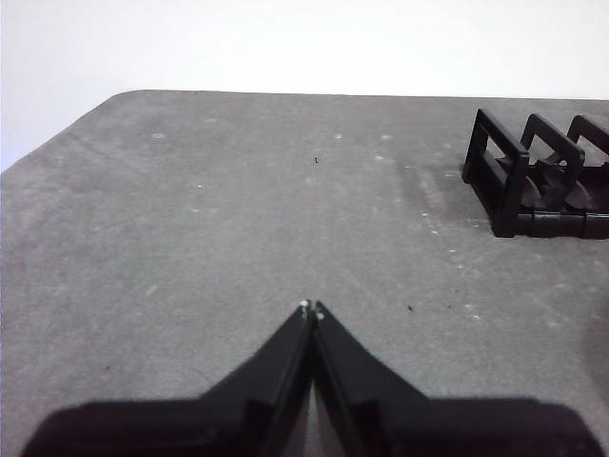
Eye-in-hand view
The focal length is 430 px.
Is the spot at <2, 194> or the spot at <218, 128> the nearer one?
the spot at <2, 194>
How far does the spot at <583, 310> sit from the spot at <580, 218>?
10.5cm
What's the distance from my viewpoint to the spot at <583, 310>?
30.7cm
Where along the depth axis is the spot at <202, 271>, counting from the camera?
33.8cm
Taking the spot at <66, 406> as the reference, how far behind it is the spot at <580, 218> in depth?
13.7cm
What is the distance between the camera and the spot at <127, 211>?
41.1cm
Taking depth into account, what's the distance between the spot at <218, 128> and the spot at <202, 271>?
32.1cm
